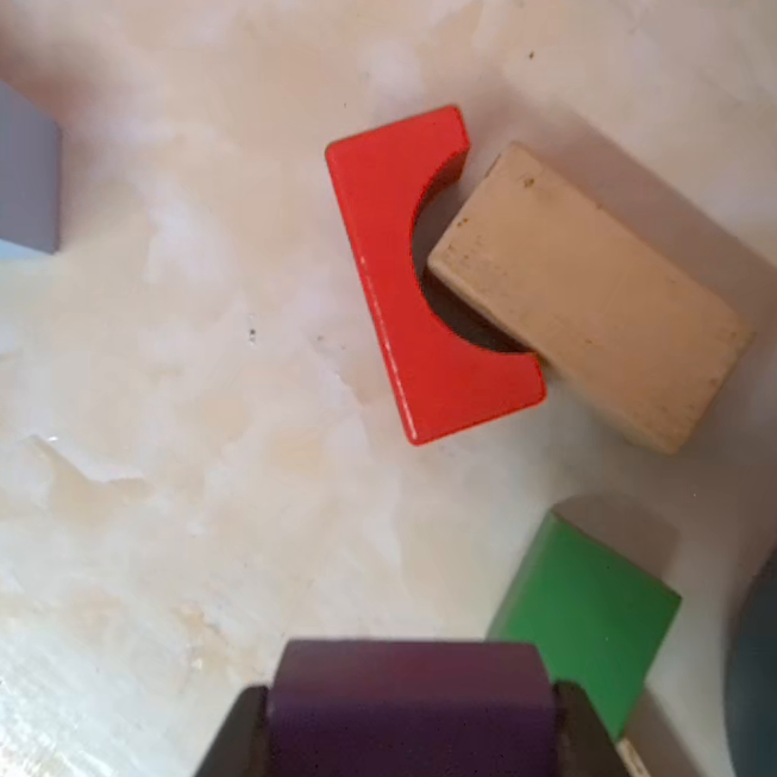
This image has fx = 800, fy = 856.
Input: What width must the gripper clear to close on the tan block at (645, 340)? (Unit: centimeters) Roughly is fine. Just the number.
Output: 3
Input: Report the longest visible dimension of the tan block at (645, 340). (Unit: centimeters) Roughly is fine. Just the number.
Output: 6
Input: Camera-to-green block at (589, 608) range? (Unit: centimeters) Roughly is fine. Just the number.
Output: 16
